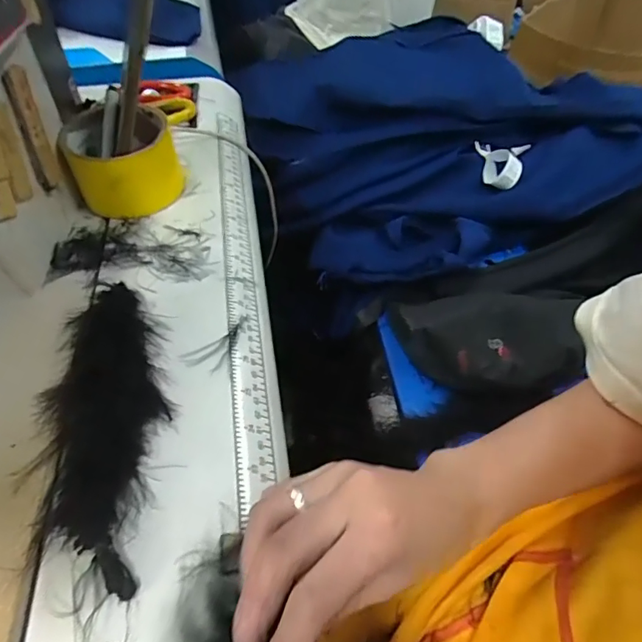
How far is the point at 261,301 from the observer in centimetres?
36.9

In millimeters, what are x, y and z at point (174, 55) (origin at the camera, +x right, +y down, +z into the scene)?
(-188, -341, 620)

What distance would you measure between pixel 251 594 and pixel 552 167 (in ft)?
2.64

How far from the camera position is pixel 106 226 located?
0.39 meters

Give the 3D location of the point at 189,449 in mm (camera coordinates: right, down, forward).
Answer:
(-73, 71, 267)

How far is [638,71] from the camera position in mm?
1369

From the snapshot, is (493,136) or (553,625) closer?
(553,625)

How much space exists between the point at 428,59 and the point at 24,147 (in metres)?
0.81

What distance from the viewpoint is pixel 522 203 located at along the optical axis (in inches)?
30.85

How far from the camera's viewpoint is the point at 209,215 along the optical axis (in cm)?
40.3

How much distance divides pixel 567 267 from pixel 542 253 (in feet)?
0.14

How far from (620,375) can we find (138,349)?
29.0 cm

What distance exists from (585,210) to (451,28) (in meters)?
0.43

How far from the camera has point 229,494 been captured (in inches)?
9.85

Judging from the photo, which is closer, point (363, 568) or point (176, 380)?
point (363, 568)

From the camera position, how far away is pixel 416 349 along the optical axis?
0.63 m

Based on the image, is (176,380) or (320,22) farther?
(320,22)

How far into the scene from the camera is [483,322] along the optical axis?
61.6cm

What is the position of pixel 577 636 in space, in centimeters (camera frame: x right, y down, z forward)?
(14.5, 17.8, 27.2)

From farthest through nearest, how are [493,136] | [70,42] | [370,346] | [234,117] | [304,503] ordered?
[370,346], [493,136], [70,42], [234,117], [304,503]

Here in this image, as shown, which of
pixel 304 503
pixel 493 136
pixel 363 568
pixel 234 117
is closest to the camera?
pixel 363 568

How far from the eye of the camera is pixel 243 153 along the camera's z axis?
0.51 metres

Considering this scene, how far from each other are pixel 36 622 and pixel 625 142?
962 mm
